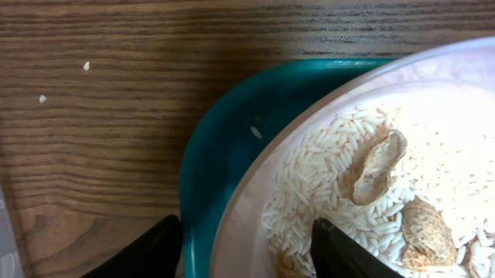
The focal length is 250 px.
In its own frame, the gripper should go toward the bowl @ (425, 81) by 2.3 inches to the right and 2.1 inches up.
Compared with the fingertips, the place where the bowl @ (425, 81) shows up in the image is higher.
